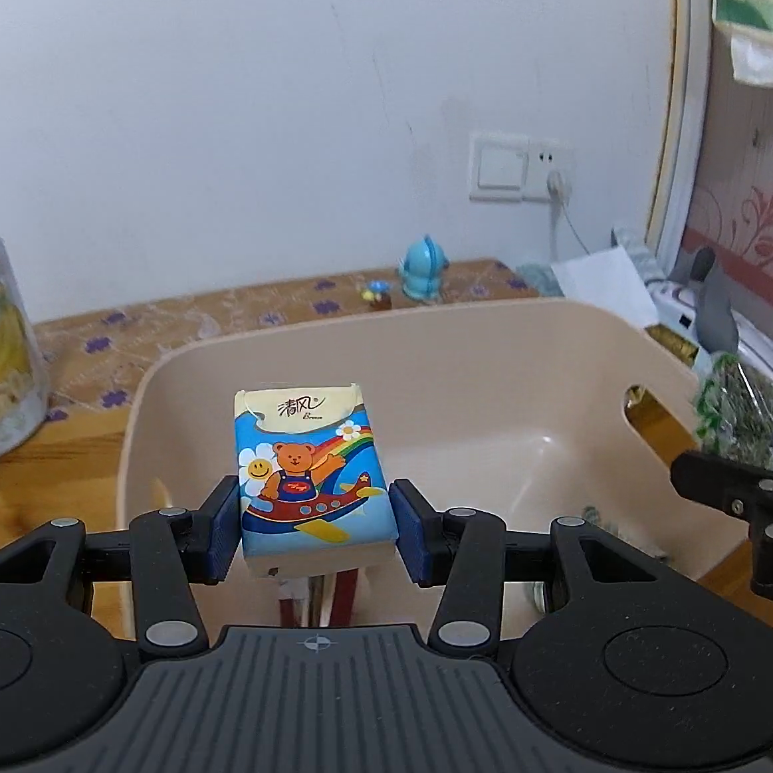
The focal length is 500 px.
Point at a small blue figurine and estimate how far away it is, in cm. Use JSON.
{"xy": [425, 268], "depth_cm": 52.6}
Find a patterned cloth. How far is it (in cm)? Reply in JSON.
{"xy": [201, 322], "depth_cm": 51.8}
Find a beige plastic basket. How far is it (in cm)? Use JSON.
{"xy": [294, 348], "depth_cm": 27.8}
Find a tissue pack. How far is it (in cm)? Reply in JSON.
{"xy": [314, 468], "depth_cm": 14.0}
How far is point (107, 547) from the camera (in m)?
0.091
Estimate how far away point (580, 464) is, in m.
0.320
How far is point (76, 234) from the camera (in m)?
0.495
